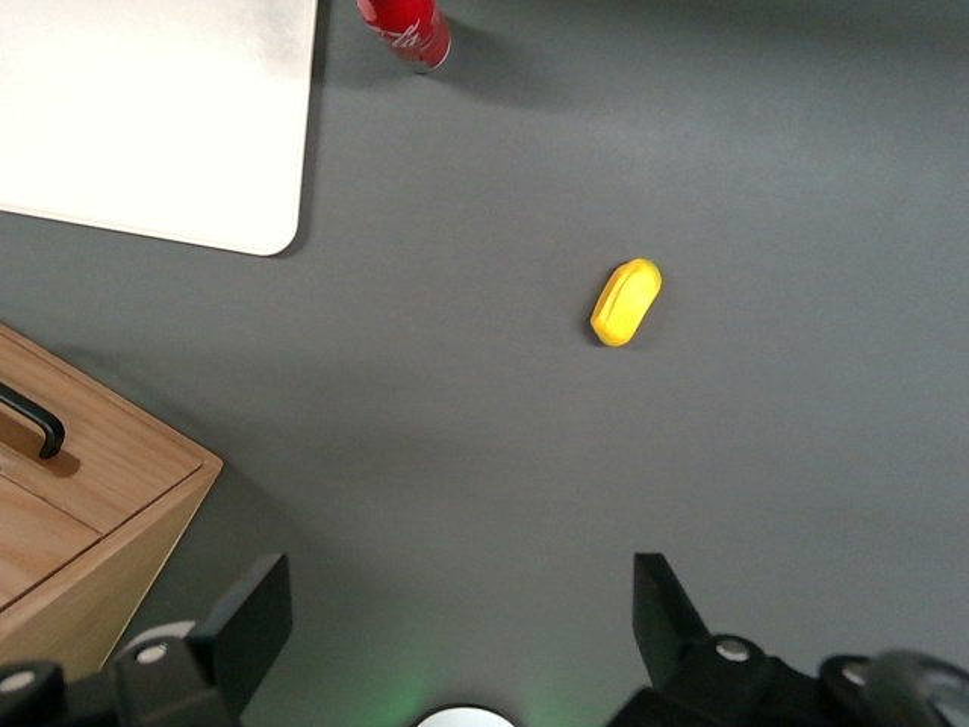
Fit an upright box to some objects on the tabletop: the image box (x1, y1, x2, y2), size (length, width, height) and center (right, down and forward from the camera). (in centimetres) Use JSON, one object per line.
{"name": "yellow plastic object", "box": [590, 259, 662, 347], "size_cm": [7.9, 3.9, 4.4], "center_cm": [12.4, -5.7, 52.6]}

